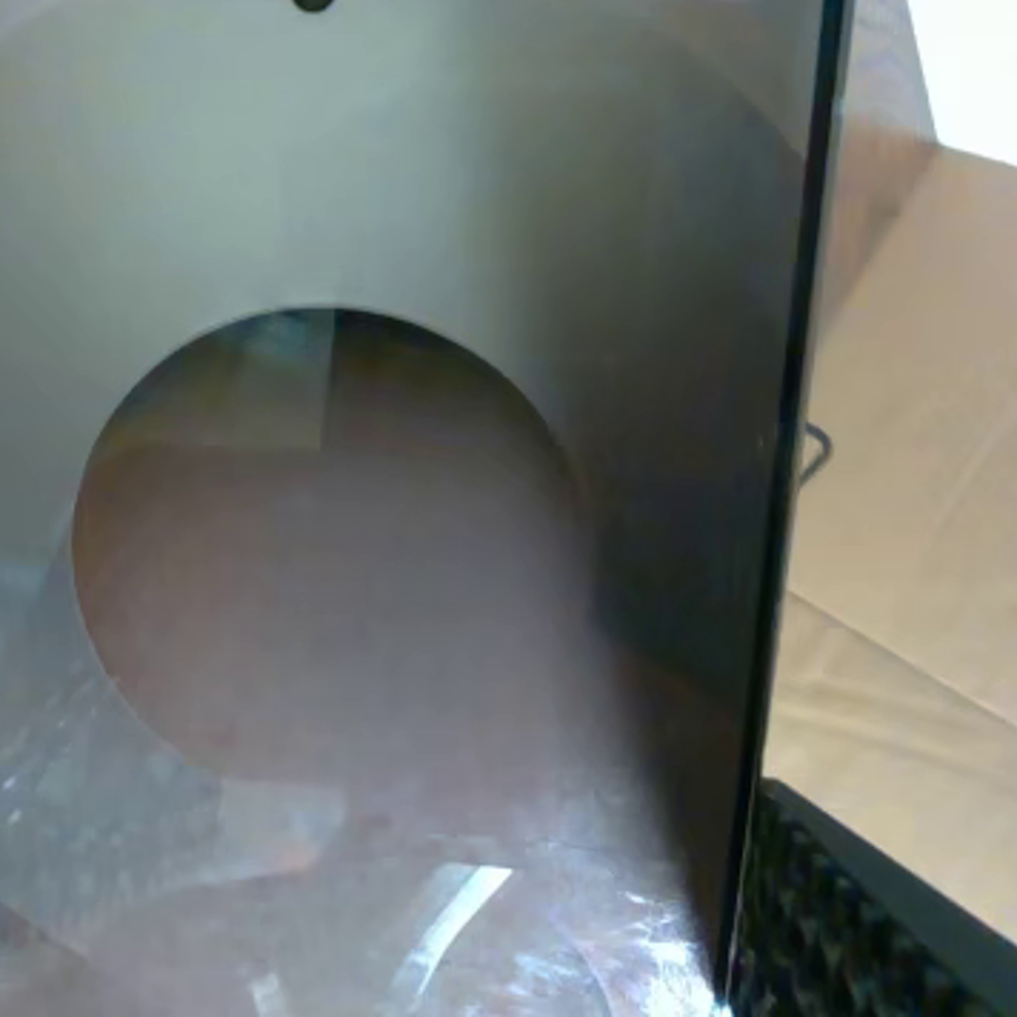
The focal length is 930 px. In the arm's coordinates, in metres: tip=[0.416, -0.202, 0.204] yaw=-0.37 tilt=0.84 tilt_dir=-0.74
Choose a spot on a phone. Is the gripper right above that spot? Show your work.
Phone: pixel (341, 561)
Where the gripper would land: (362, 832)
Gap right in the image ≈ 0.008 m, after correcting for the viewing angle (in raw pixels, the point is left of the landing spot)
Gap up in the image ≈ 0.028 m
Image right, in the arm's axes = (cos(yaw), sin(yaw)) = (cos(-0.37), sin(-0.37)) = (0.932, -0.362)
Image up, in the arm's axes = (-sin(yaw), cos(yaw)) = (0.362, 0.932)
Move = gap right * image right + gap up * image up = 0.008 * (0.932, -0.362) + 0.028 * (0.362, 0.932) = (0.018, 0.023) m
Target = tip + move = (0.416, -0.202) + (0.018, 0.023) = (0.434, -0.179) m
Distance to move = sqrt(0.018^2 + 0.023^2) = 0.029 m
Lined up (within 0.02 m)? 0.029 >= 0.02, so no
